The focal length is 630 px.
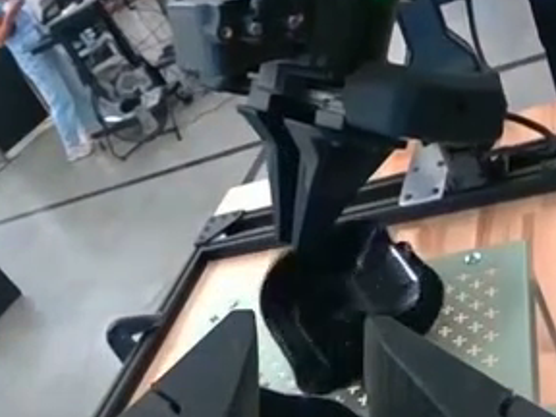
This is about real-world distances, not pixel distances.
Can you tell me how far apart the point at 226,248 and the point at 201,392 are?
2.435ft

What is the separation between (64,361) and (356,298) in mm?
2406

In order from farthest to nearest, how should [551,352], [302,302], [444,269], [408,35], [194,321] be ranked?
[194,321] → [408,35] → [551,352] → [444,269] → [302,302]

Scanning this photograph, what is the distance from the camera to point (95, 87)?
4.461 m

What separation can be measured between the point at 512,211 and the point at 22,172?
509.4cm

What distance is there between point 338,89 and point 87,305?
2.686 metres

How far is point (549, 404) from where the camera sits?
1.433 ft

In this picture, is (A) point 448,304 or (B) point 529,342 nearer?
(B) point 529,342

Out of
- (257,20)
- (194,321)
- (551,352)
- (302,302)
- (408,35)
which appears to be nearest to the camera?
(257,20)

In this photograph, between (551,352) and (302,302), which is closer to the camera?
(302,302)

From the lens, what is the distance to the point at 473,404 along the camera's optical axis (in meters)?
0.072

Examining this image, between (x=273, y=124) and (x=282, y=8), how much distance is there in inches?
2.69

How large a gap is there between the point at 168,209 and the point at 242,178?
42.6 centimetres

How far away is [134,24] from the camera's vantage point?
4662mm

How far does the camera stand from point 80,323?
269.5cm

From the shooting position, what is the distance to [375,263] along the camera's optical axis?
0.341 m

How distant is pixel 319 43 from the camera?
0.956 feet

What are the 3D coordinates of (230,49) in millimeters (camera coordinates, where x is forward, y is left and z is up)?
(267, 20, 67)

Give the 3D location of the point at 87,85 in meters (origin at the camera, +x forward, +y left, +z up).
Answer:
(4.430, 1.354, 0.869)

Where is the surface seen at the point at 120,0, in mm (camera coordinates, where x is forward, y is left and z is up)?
(4278, 1077, 1415)

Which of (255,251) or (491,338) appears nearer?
(491,338)

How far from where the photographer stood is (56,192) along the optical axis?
4.335 meters

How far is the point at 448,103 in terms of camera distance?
250 mm
